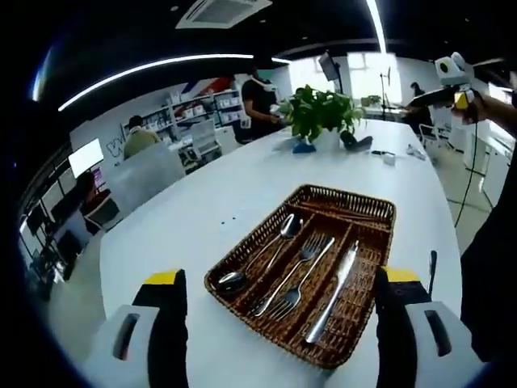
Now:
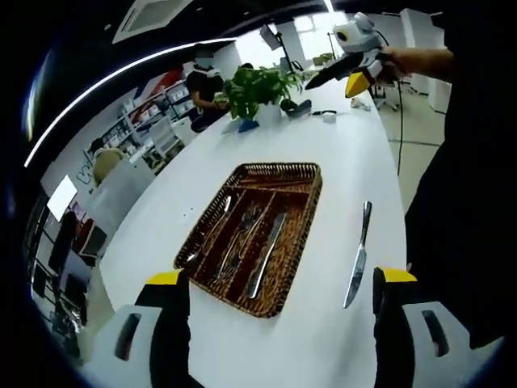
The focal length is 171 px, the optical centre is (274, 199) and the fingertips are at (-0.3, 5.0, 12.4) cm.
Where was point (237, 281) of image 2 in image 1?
[293, 320]
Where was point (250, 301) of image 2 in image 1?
[306, 345]
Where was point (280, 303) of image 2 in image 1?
[344, 354]
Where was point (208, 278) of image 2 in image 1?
[249, 308]
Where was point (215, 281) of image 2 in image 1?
[259, 314]
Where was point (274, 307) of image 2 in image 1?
[335, 357]
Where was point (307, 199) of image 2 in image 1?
[388, 238]
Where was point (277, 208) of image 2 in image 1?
[348, 243]
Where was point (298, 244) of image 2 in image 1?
[370, 287]
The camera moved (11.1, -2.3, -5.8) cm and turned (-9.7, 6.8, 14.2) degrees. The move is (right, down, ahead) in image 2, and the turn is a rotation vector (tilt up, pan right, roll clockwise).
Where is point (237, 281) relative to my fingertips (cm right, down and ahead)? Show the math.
In image 1: (293, 320)
Lens distortion: too large to triangulate
Depth ≈ 28.0 cm
Right of the camera ≈ -6.6 cm
Down from the camera ≈ 15.0 cm
From the fingertips = (right, down, depth) - fingertips = (-6.6, 15.0, 28.0) - (-0.3, 5.0, 12.4) = (-6.3, 10.0, 15.6) cm
Between the fingers? no
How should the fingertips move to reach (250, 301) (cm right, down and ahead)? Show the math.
In image 1: (306, 345)
Lens distortion: too large to triangulate
Depth ≈ 26.7 cm
Right of the camera ≈ -4.2 cm
Down from the camera ≈ 18.5 cm
From the fingertips = (right, down, depth) - fingertips = (-4.2, 18.5, 26.7) - (-0.3, 5.0, 12.4) = (-3.9, 13.5, 14.3) cm
Between the fingers? no
